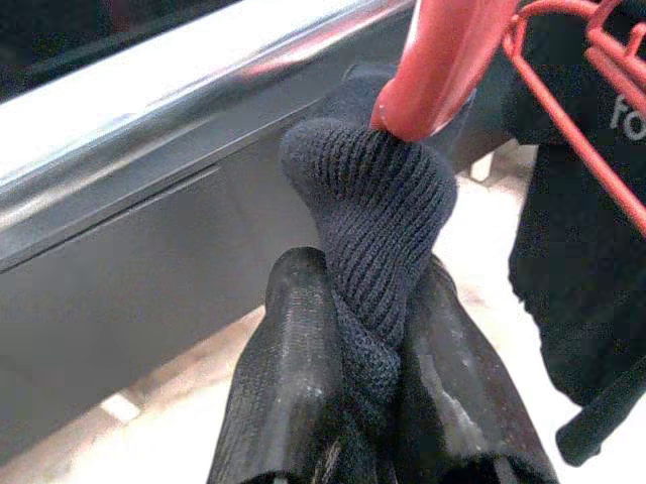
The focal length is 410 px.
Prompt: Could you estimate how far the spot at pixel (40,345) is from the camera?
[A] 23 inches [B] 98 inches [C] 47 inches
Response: [A] 23 inches

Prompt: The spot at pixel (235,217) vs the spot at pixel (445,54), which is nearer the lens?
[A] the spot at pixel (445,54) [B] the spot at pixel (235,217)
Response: [A] the spot at pixel (445,54)

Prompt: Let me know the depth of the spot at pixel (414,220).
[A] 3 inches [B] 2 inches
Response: [A] 3 inches

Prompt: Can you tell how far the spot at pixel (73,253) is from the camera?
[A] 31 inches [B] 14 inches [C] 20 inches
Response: [C] 20 inches

